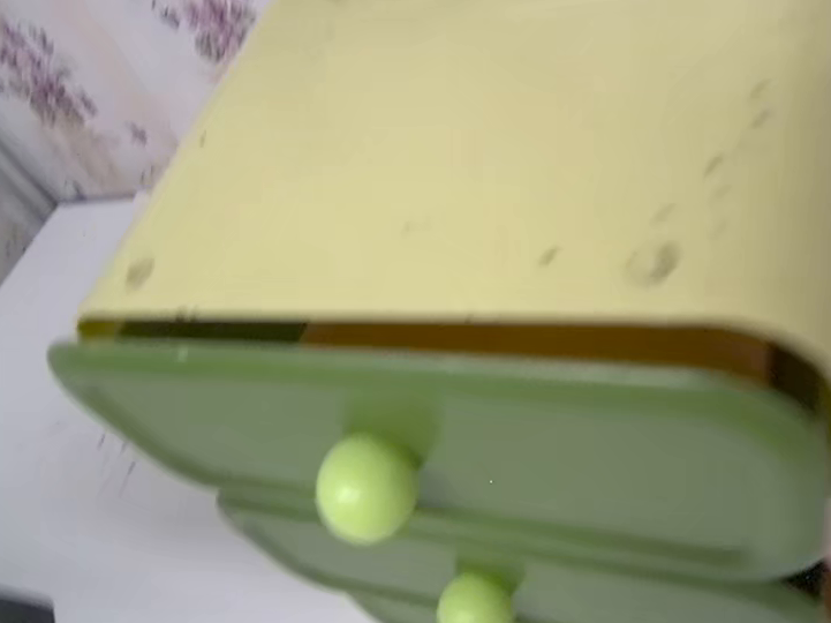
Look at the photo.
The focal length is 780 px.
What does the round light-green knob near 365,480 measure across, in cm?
~2.3 centimetres
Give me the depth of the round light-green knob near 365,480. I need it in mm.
~179 millimetres
